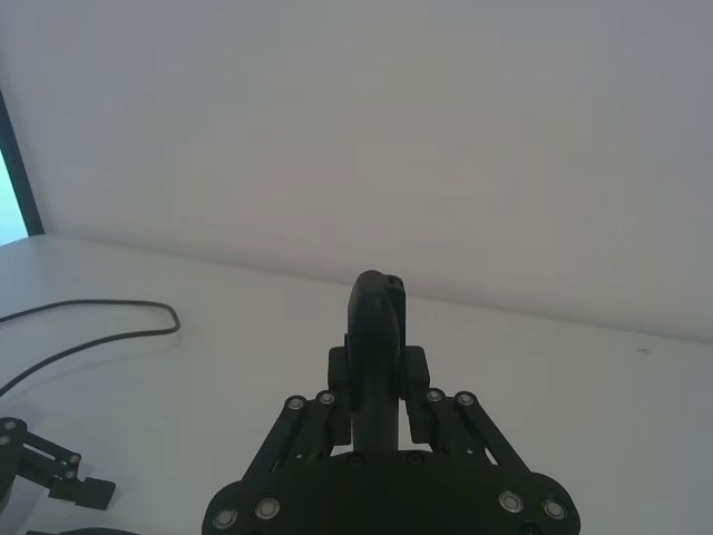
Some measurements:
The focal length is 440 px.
Camera-to-surface at x=442, y=45 range? [inches] Just the number.
17.4
So how far away from us is the surface at x=568, y=167 in this picture? [inches] Just the number.
18.0
i need the depth for the surface at x=289, y=391
[inches] Just the number.
14.7
Distance from camera to the surface at x=425, y=177 minus distance to the surface at x=323, y=346: what is it? [inches] Just the number.
2.6
